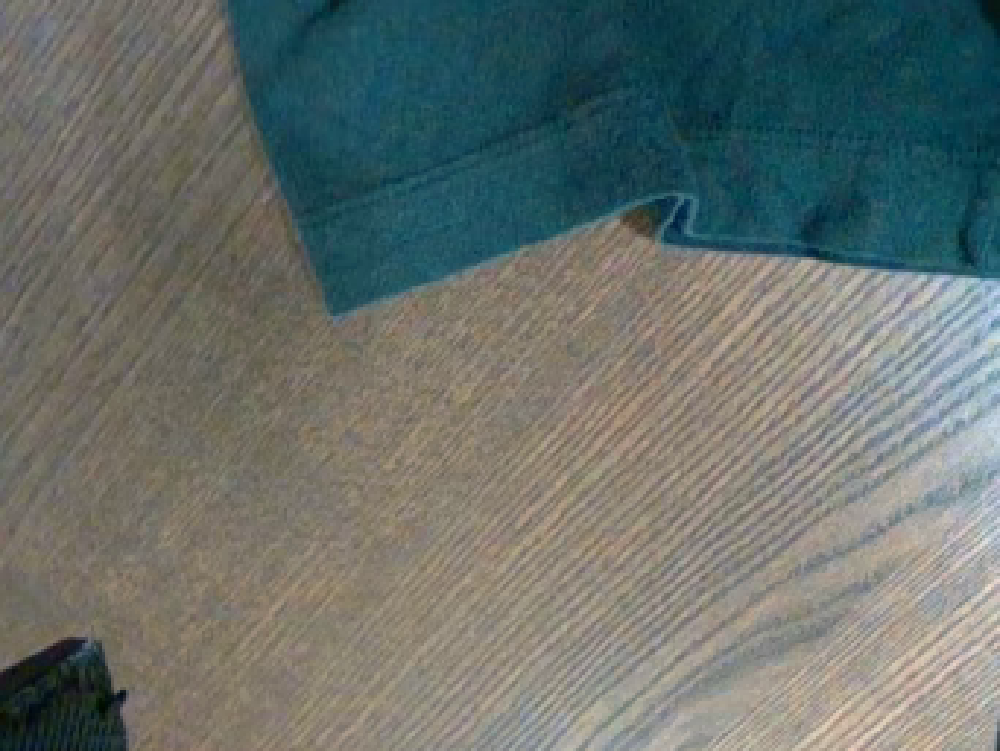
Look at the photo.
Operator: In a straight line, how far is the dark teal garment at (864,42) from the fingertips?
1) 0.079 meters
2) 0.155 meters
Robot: 2
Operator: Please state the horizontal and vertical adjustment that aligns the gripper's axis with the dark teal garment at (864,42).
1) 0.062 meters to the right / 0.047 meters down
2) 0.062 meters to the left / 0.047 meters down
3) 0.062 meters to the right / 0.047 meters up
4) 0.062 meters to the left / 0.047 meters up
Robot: 3
